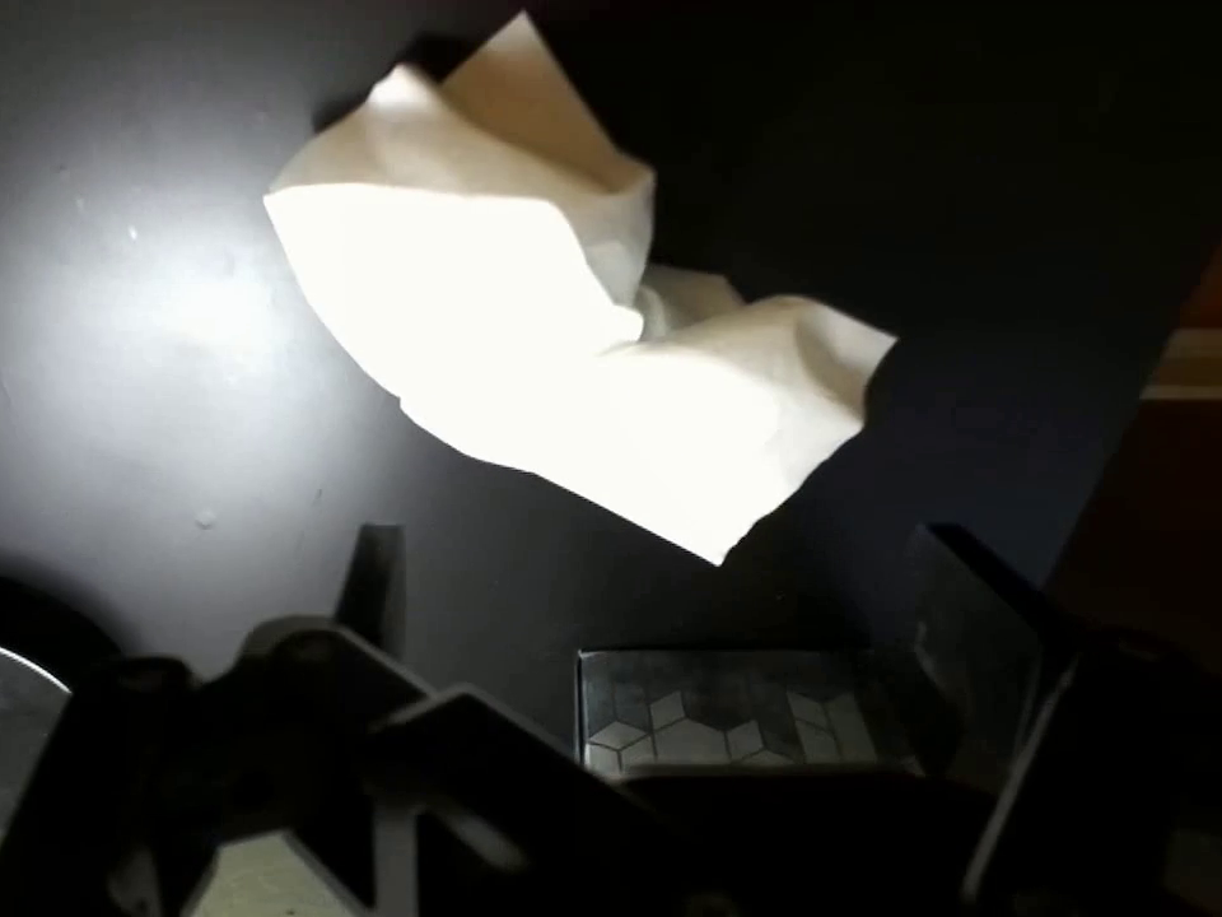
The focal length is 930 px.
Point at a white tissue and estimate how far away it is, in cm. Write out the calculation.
Location: (595, 371)
Opposite edges: (351, 114), (786, 497)
Span in pixels = sqrt((786 - 351)**2 + (497 - 114)**2) = 580 px
True span ~ 15.8 cm
Distance = focal length * true span / span in pixels = 930 * 15.8 / 580 = 25.3 cm
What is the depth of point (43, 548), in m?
0.35
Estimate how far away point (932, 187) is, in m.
0.26
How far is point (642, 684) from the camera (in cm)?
34.9
